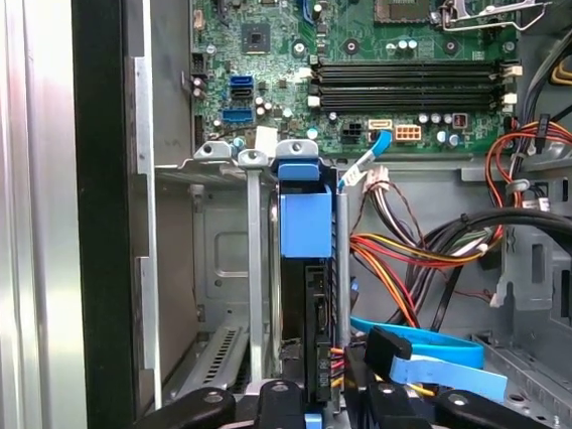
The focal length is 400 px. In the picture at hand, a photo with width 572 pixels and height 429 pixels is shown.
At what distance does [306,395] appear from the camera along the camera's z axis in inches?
6.60

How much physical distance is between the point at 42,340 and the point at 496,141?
395mm

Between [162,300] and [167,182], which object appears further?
[167,182]

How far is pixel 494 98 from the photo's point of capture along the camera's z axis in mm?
294

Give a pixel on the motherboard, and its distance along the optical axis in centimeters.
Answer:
(376, 51), 30.3 centimeters

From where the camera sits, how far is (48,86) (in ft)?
1.08

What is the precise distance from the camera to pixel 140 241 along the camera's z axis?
157 mm

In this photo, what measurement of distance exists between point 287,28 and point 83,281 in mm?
240

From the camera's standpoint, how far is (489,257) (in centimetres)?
32.1

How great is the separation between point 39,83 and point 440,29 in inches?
12.74

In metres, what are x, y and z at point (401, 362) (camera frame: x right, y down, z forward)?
(0.036, 0.046, 0.122)

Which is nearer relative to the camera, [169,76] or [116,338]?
[116,338]

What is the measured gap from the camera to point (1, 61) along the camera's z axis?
0.33 m

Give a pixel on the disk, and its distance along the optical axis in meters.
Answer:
(306, 273), 0.171 meters

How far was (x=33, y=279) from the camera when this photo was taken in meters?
0.33

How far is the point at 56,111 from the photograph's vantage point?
0.33m

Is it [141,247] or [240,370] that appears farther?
[240,370]

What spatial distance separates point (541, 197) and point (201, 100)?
10.01 inches

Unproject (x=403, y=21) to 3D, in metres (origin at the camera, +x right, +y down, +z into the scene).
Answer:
(0.089, -0.147, 0.300)
